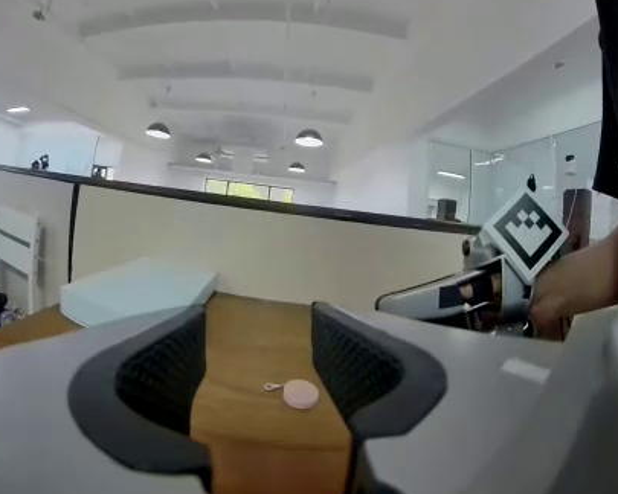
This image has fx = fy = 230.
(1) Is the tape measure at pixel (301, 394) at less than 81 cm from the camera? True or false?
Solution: true
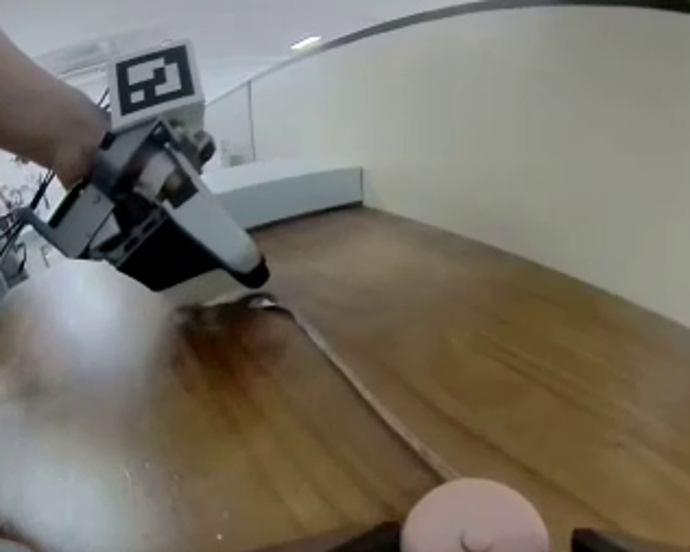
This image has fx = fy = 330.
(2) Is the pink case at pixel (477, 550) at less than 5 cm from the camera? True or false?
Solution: false
